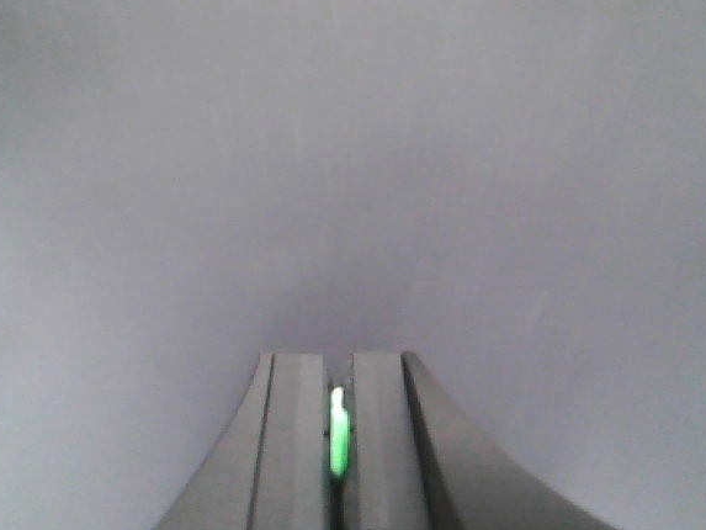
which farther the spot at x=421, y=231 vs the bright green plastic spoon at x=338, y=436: spot at x=421, y=231
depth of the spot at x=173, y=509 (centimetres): 8
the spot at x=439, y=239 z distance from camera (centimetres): 30
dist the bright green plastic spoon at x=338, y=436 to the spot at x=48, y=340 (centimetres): 23
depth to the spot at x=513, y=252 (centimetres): 29
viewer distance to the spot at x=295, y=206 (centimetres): 30
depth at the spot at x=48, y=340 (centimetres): 28
